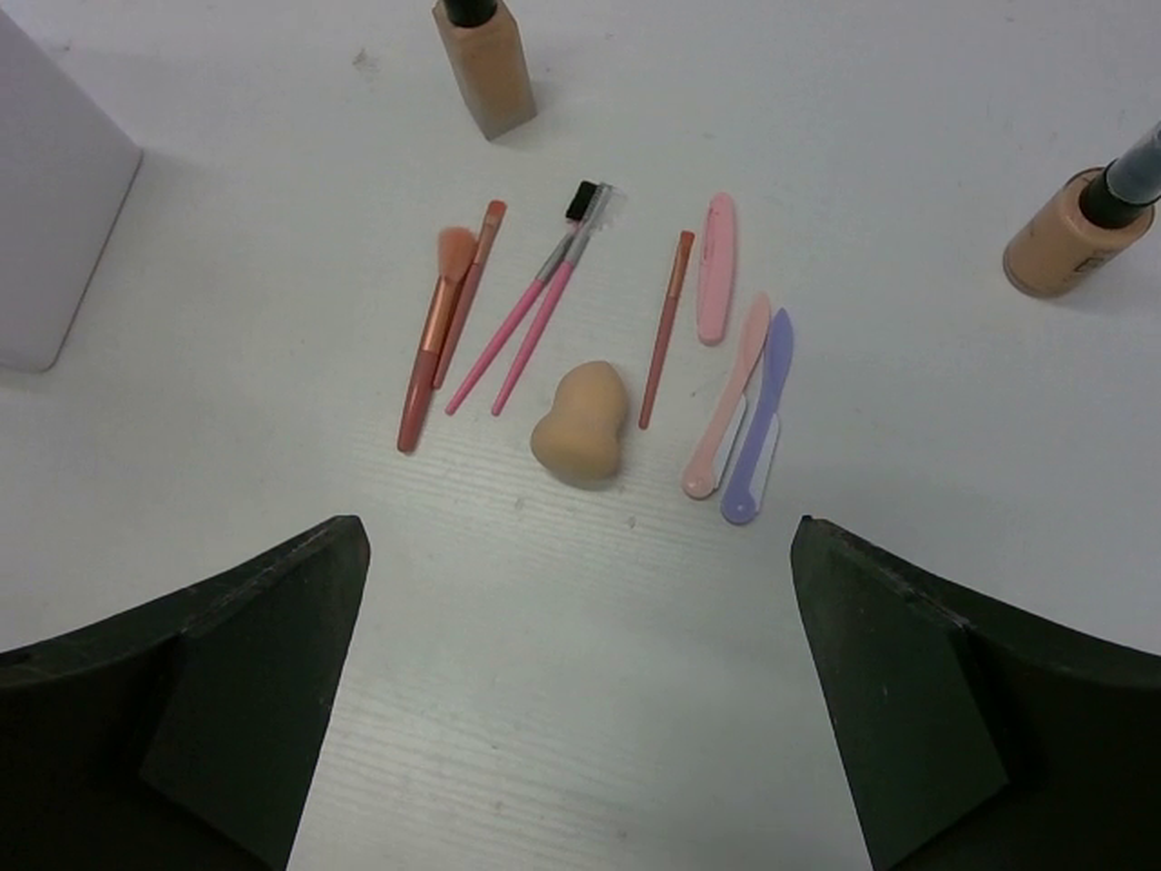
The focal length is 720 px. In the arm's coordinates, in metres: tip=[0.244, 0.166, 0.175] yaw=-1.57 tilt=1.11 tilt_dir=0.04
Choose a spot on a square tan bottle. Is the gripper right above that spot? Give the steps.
Square tan bottle: pixel (478, 28)
Spot straight below the gripper: (617, 576)
Error right in the image ≈ -0.055 m
Error up in the image ≈ 0.238 m
Image right, in the arm's axes = (cos(yaw), sin(yaw)) = (cos(-1.57), sin(-1.57)) = (0.001, -1.000)
Image up, in the arm's axes = (-sin(yaw), cos(yaw)) = (1.000, 0.001)
Move = error right × image right + error up × image up = -0.055 × (0.001, -1.000) + 0.238 × (1.000, 0.001) = (0.238, 0.055) m
Target = tip + move = (0.244, 0.166) + (0.238, 0.055) = (0.482, 0.221) m
Length of the move = √(0.238² + 0.055²) = 0.244 m
Lined up (within 0.02 m)? 0.244 ≥ 0.02, so no
